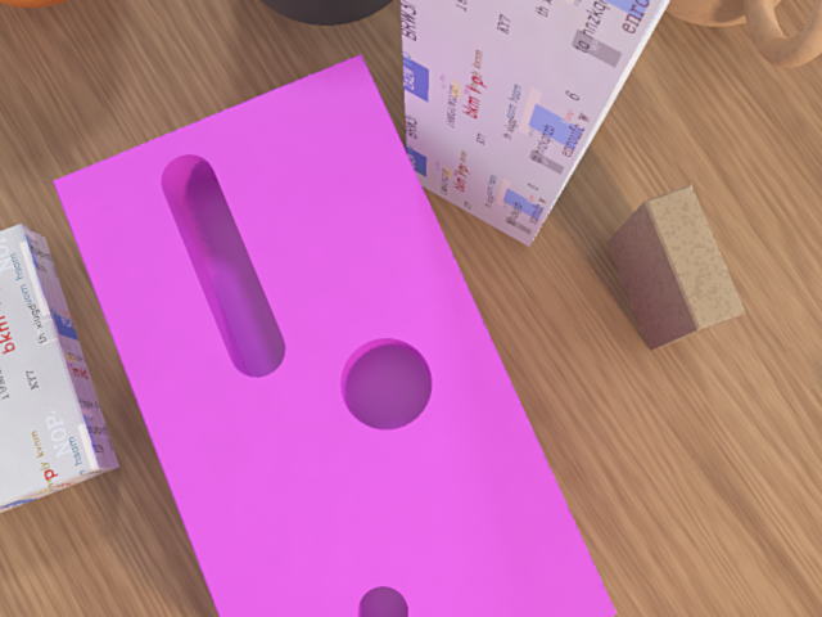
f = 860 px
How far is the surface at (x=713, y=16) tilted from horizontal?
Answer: Approximately 87°.
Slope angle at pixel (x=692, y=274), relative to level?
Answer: Approximately 0°.
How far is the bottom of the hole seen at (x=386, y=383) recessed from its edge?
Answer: Approximately 2.1 centimetres.
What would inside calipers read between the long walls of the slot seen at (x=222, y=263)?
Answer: Approximately 1.7 centimetres.
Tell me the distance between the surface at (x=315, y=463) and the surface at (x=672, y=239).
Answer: Approximately 13.0 centimetres.
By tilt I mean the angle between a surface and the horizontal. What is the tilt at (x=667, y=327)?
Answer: Approximately 90°.
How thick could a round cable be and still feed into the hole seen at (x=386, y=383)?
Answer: Approximately 2.7 centimetres.
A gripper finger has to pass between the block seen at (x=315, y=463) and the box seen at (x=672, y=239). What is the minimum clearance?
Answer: Approximately 6.0 centimetres.
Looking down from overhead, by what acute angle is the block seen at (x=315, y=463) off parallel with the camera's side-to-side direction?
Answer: Approximately 66°.
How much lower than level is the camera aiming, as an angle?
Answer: Approximately 81°.
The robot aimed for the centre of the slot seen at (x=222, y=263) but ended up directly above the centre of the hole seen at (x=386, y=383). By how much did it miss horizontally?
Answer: Approximately 6.2 centimetres.
